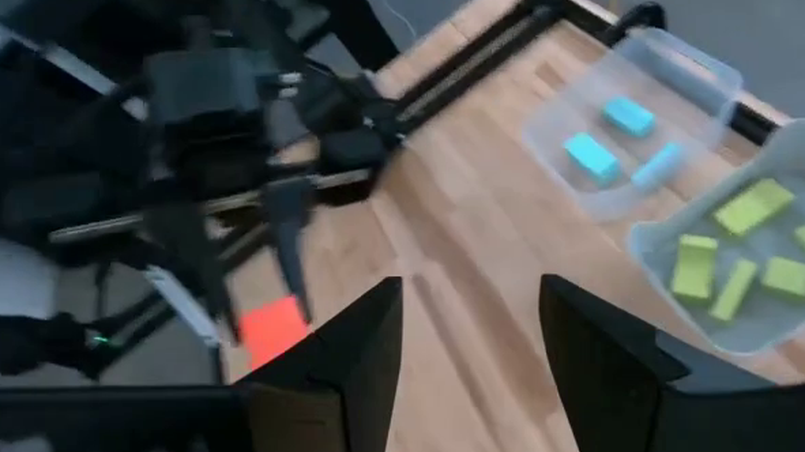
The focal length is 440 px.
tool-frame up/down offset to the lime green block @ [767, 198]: 7.1cm down.
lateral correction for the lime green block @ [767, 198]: Right.
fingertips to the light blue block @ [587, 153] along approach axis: 40.9cm.
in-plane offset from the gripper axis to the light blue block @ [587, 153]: 16.6cm right, 5.4cm down.
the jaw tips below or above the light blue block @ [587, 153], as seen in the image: Below.
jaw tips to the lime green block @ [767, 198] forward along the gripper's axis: 29.5cm.
